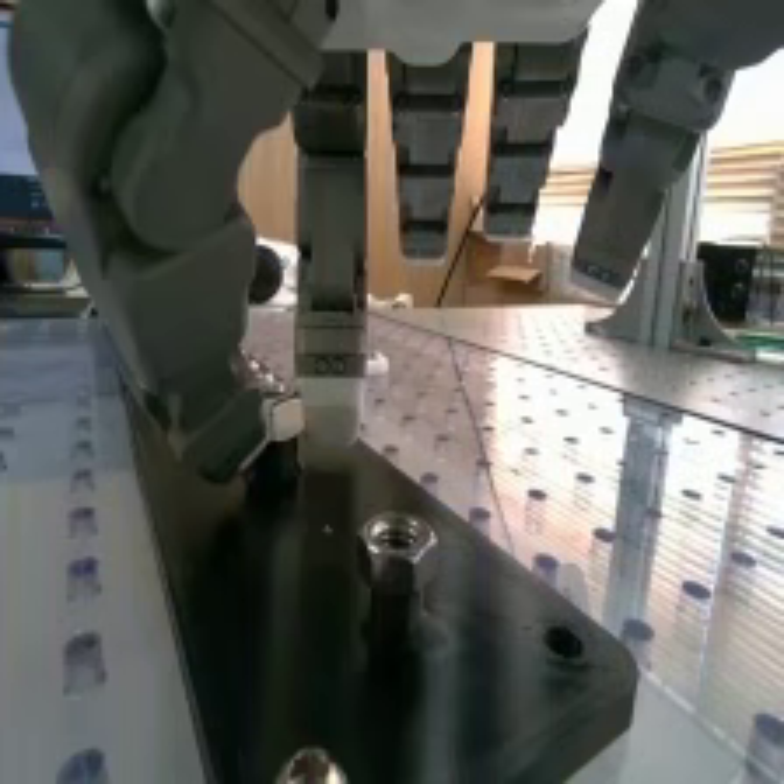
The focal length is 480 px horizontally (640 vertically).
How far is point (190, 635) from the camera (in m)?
0.09
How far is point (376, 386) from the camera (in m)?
0.26
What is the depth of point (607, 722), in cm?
7.6
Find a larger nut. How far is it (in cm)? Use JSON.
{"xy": [397, 554], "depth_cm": 8.0}
